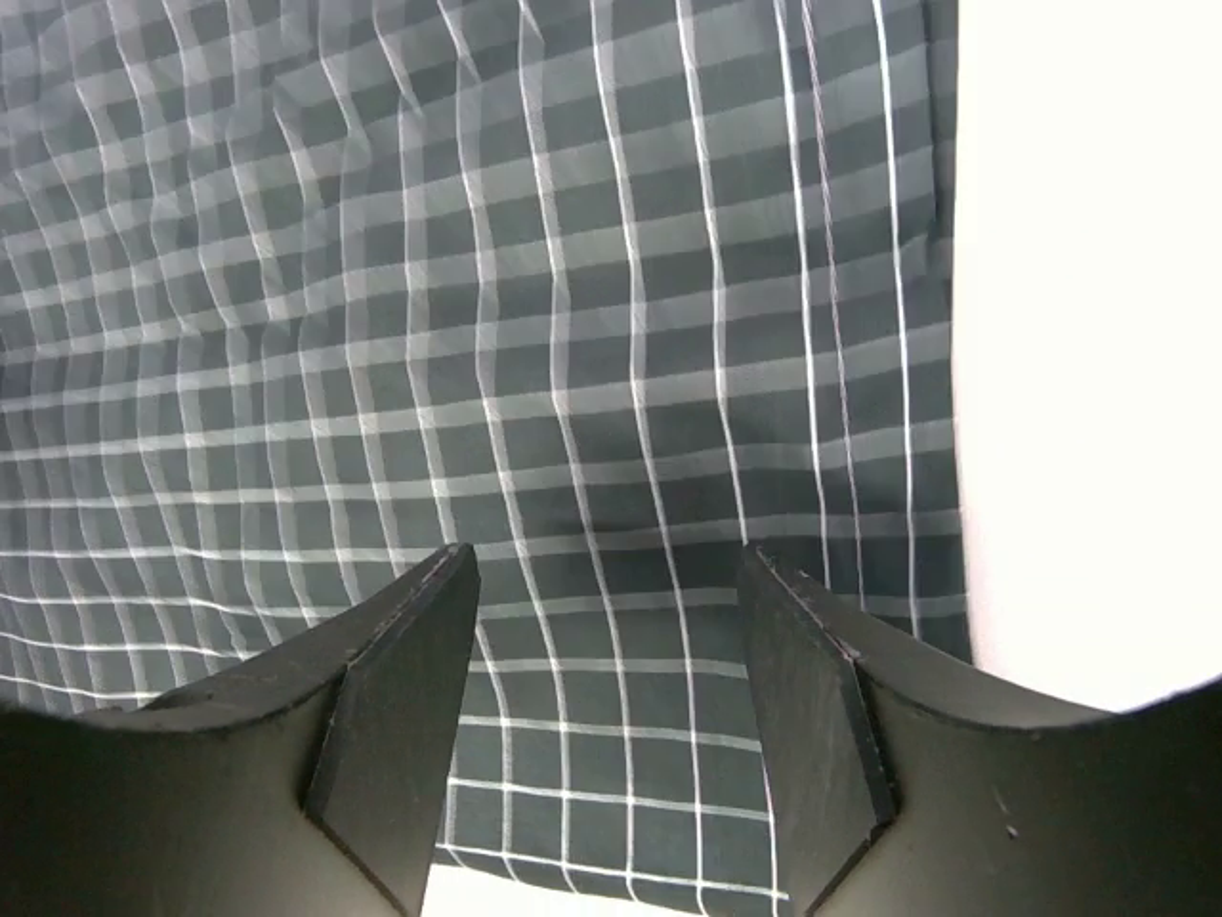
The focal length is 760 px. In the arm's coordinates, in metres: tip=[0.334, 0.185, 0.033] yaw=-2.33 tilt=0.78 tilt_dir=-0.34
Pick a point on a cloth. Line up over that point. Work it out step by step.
Cloth: at (478, 287)
Spot straight below the gripper: (648, 530)
Offset right in the picture ≈ -0.040 m
Offset up in the picture ≈ 0.056 m
Picture right, in the arm's axes = (cos(yaw), sin(yaw)) = (cos(-2.33), sin(-2.33)) = (-0.688, -0.725)
Picture up, in the arm's axes = (-sin(yaw), cos(yaw)) = (0.725, -0.688)
Move = offset right × picture right + offset up × picture up = -0.040 × (-0.688, -0.725) + 0.056 × (0.725, -0.688) = (0.068, -0.010) m
New position = tip + move = (0.334, 0.185) + (0.068, -0.010) = (0.402, 0.175) m
Distance to move = √(0.068² + (-0.010)²) = 0.069 m
Lined up already (within 0.02 m)? 0.069 ≥ 0.02, so no
